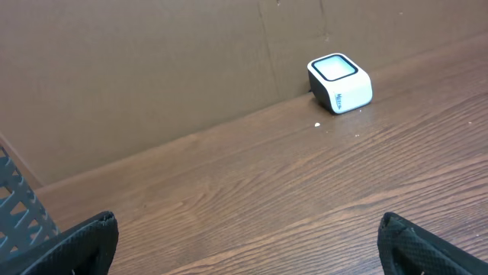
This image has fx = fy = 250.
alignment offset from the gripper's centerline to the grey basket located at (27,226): Left 20.8 centimeters; down 10.6 centimeters
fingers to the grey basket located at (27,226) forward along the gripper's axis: 10.2 centimeters
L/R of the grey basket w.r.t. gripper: Left
